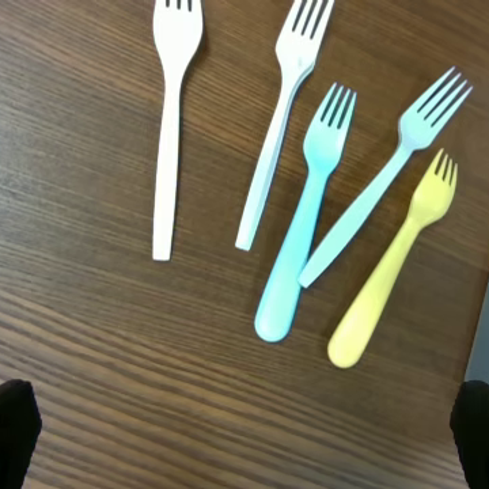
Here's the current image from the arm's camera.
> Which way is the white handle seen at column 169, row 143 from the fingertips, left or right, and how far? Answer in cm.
4.5 cm left
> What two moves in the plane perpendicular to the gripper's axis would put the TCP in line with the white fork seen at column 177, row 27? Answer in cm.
4.0 cm left; 7.3 cm up
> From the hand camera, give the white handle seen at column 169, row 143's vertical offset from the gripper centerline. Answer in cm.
1.4 cm up
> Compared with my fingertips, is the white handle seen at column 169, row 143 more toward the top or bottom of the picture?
top
